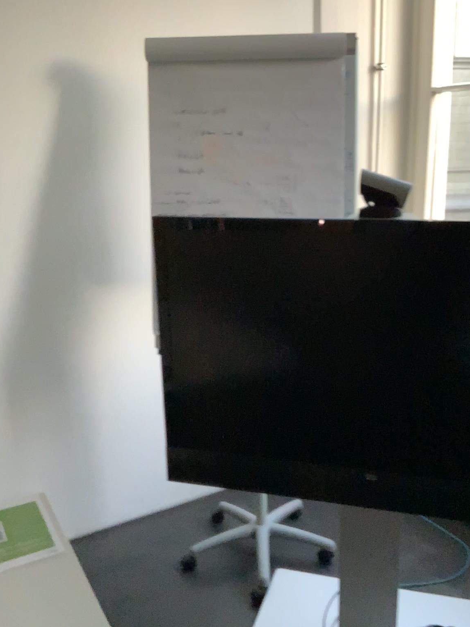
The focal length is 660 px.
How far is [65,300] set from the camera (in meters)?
2.58

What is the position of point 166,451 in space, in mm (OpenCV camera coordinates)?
(-218, 440, 2110)

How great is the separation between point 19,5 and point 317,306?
4.86ft

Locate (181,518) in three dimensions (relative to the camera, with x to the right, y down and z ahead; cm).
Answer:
(-23, 90, 287)

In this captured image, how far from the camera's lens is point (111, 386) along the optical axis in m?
2.76

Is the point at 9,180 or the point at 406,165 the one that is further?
the point at 406,165

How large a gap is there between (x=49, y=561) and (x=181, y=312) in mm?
790

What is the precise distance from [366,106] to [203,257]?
1568mm

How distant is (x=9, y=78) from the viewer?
2.32m

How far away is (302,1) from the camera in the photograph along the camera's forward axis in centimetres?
281

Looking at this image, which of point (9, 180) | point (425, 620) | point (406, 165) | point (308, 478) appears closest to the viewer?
point (308, 478)

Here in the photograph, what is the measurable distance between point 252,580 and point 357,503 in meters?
0.76

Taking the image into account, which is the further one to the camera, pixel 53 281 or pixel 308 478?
pixel 53 281

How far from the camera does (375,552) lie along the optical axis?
196cm

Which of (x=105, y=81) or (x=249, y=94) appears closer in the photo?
(x=249, y=94)

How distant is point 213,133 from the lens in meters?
2.31

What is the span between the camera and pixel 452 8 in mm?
3212

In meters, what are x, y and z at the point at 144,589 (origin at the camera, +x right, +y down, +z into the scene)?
(-0.33, 1.02, 2.44)

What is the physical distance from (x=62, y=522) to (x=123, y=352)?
30.2 inches

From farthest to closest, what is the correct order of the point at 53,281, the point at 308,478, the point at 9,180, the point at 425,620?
the point at 53,281 → the point at 9,180 → the point at 425,620 → the point at 308,478

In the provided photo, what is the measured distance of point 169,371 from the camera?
6.64 feet

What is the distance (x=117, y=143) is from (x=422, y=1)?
157 cm

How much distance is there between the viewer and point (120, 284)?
8.89ft
